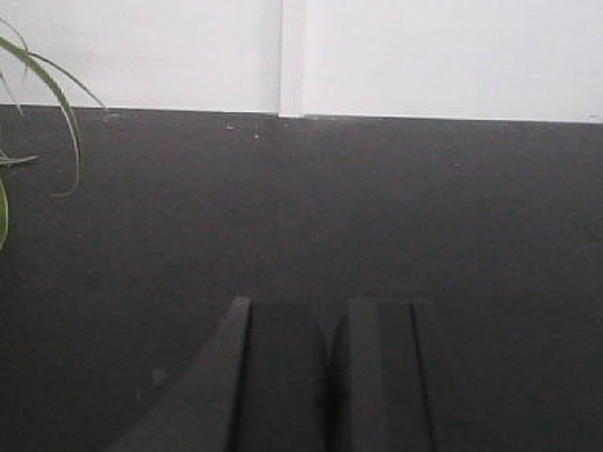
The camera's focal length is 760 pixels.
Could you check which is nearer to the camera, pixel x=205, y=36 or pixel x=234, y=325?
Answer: Pixel x=234, y=325
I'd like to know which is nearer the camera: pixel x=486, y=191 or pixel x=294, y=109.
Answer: Pixel x=486, y=191
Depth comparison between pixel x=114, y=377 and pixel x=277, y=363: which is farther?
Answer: Pixel x=114, y=377
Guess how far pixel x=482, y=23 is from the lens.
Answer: 821 mm
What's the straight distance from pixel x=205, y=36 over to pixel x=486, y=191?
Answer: 353 mm
